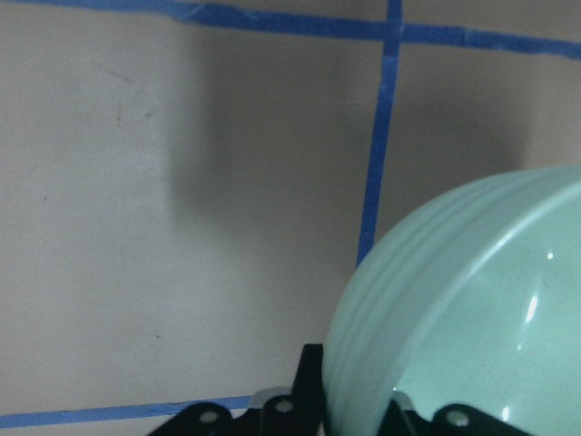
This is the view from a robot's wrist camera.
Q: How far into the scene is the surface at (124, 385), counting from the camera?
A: Maybe 263 mm.
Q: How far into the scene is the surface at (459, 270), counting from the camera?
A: Maybe 94 mm.
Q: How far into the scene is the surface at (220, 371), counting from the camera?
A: Maybe 270 mm.
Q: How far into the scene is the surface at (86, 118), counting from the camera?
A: Maybe 216 mm.
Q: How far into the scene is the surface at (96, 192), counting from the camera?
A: Maybe 228 mm.
